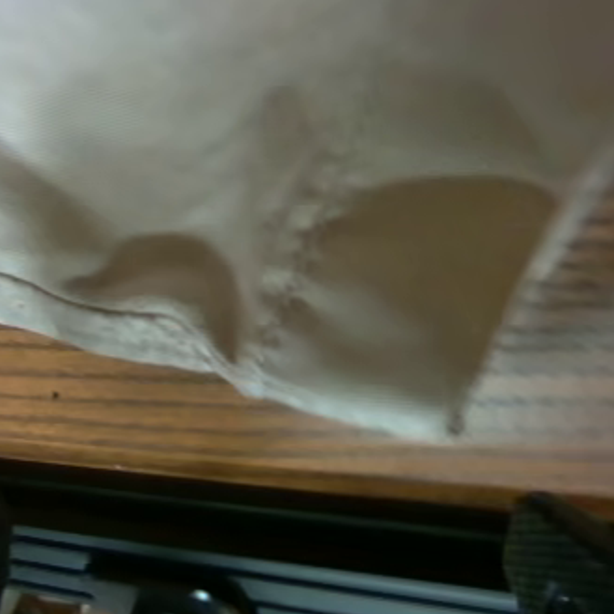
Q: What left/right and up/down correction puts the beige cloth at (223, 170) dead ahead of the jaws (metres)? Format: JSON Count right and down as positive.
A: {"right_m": -0.005, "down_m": -0.051}
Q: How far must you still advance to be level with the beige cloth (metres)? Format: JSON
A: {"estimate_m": 0.018}
